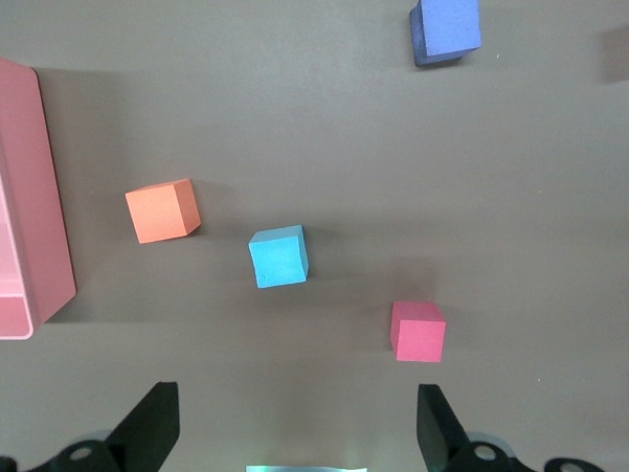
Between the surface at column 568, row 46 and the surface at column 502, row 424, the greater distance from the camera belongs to the surface at column 502, row 424.
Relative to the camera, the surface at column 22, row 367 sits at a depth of 61.5 cm.
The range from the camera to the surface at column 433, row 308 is 54.7 cm.
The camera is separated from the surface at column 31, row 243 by 47.9 cm.
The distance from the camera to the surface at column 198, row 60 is 49.3 cm.
